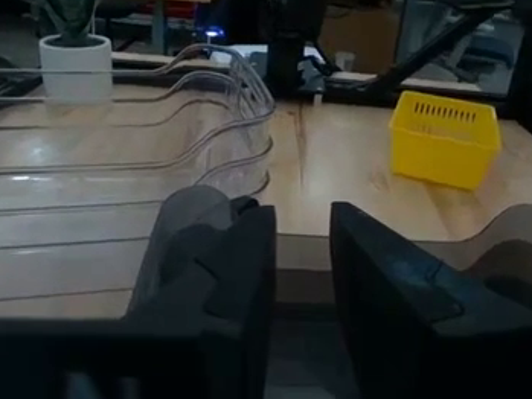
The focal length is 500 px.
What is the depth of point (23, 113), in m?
0.64
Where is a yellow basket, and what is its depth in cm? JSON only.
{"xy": [442, 118], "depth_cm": 65.5}
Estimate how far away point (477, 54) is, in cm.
304.7
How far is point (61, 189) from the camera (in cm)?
46.8
